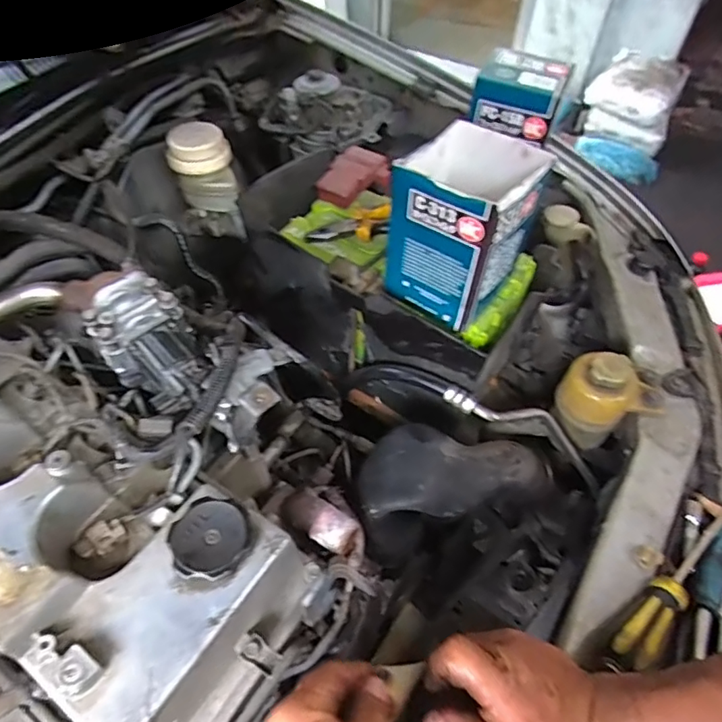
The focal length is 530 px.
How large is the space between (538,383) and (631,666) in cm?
48.5

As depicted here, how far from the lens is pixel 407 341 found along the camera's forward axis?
601mm

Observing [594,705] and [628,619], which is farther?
[628,619]

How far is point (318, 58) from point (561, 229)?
49.0 centimetres

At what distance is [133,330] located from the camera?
0.542m

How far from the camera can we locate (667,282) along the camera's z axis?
72.7 cm

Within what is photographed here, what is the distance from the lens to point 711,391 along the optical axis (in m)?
0.606

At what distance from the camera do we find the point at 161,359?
0.517 metres

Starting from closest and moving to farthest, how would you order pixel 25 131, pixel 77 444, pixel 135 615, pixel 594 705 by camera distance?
pixel 594 705 < pixel 135 615 < pixel 77 444 < pixel 25 131

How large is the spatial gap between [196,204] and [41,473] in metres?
0.456

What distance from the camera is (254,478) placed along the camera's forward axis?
2.024 feet

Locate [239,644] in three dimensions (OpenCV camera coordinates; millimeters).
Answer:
(-100, 234, 435)

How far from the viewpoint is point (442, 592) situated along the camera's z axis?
1010 mm

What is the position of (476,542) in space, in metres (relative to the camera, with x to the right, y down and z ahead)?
(0.209, 0.329, 0.950)

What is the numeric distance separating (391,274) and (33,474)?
15.03 inches

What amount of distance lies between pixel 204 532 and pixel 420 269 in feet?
1.059

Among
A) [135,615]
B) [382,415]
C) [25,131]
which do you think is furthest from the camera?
[382,415]

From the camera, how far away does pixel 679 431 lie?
56.5 cm

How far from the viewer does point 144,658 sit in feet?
1.238

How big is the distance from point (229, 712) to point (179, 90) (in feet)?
2.471

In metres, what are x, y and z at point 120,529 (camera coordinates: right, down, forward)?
(-0.198, 0.139, 0.433)

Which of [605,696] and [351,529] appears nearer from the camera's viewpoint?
[605,696]

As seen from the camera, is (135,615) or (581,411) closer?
(135,615)
